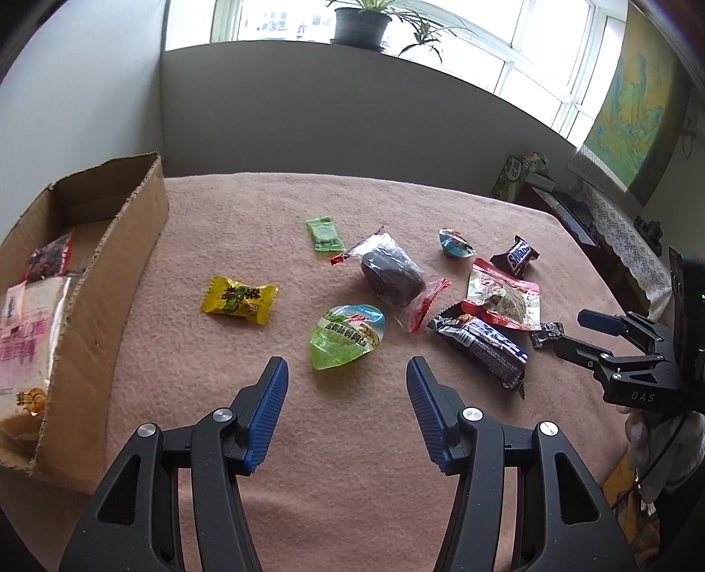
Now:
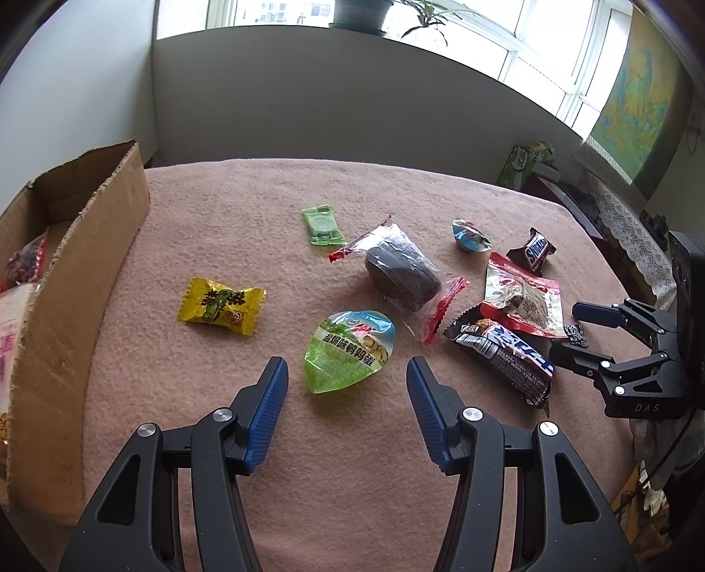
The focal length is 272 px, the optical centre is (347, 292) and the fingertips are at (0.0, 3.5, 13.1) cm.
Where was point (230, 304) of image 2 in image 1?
[247, 298]
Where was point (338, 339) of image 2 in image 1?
[337, 326]
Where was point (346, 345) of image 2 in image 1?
[344, 331]
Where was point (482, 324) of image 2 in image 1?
[463, 318]
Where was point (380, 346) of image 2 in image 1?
[372, 332]
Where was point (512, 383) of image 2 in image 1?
[488, 368]
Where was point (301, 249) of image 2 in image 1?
[306, 254]
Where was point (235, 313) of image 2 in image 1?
[251, 306]
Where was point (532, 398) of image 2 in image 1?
[507, 381]
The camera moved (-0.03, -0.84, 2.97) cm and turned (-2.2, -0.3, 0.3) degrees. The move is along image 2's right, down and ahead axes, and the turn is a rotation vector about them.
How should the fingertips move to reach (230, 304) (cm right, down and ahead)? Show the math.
Match in image 1: (247, 298)
Lens distortion: too large to triangulate
Depth by eye ~ 13.5 cm
Right of the camera ~ -6.2 cm
Down from the camera ~ 0.6 cm
Offset = (right, down, depth) - fingertips = (-6.2, 0.6, 13.5) - (0.0, 3.5, 13.1) = (-6.2, -2.9, 0.4) cm
Between the fingers? no
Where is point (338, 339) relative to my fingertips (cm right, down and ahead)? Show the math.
Match in image 1: (337, 326)
Lens distortion: small
Corrected for the turn = (337, 326) rotated by (2.2, 0.3, -0.3) degrees = (339, 315)
Disparity in y = 315 - 339 = -24 px
Pixels from centre = 315 - 292 = 23 px
Depth = (focal length * move down - pixels from centre * move ahead) / disparity = (272 * (-0.84) - 23 * 2.97) / (-24) = (-228.48 - 68.31) / (-24) = -296.79 / (-24) = 12.4 cm
Right of the camera = (x - centre x) * depth / focal length = (338 - 347) * 12.4 / 272 = -0.4 cm
Down from the camera = (y - centre y) * depth / focal length = (339 - 292) * 12.4 / 272 = 2.1 cm
Offset = (right, down, depth) - fingertips = (-0.4, 2.1, 12.4) - (0.0, 3.5, 13.1) = (-0.4, -1.4, -0.7) cm
Between the fingers? maybe
